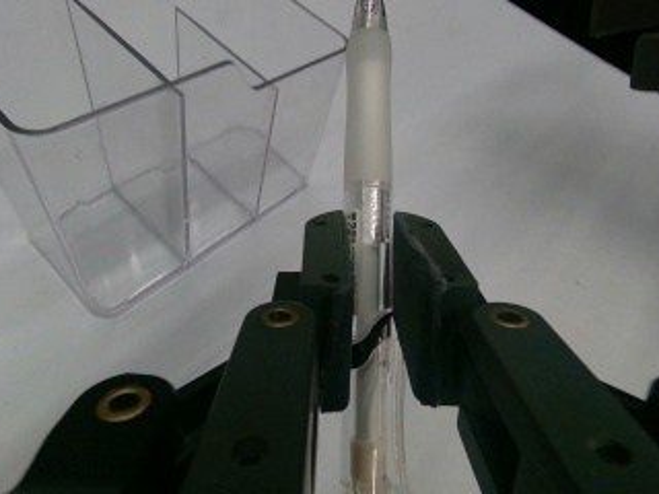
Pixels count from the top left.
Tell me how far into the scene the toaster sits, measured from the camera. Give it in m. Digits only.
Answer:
not visible
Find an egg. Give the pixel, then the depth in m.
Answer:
not in view
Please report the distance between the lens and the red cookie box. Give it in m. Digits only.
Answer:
no red cookie box in this image
